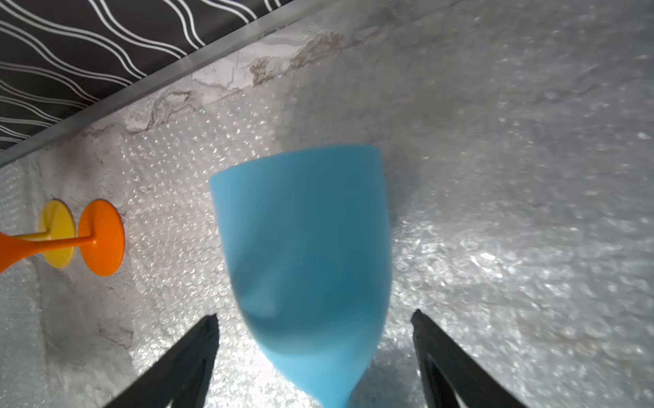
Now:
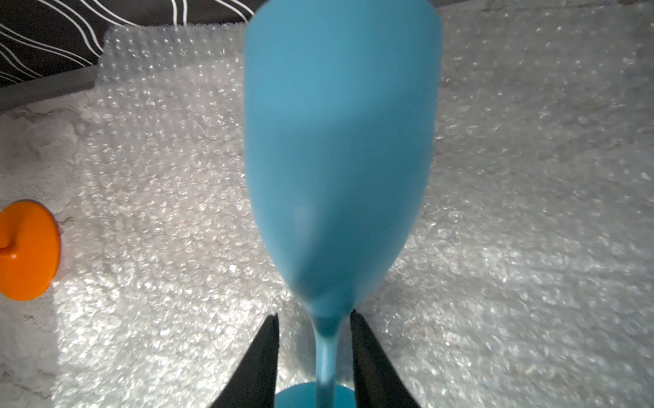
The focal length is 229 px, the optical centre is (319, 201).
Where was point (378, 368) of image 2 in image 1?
on the gripper
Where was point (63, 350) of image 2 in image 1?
[135, 312]
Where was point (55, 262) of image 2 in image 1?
[122, 245]
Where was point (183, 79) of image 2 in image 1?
[195, 86]
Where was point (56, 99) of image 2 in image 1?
[109, 117]
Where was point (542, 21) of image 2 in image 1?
out of view
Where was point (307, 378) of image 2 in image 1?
hidden
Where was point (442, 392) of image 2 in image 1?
hidden
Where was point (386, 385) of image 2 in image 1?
on the gripper
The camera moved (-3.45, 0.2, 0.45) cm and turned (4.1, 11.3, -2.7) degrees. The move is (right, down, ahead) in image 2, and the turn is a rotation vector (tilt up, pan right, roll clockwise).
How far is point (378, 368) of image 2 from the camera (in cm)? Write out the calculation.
Same point in image 1: it moves with the camera, so can't triangulate
Estimated depth ≈ 6.6 cm
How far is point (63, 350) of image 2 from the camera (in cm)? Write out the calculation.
Same point in image 1: (135, 312)
Lens distortion: small, but non-square pixels can throw off triangulation
Estimated depth ≈ 16.7 cm
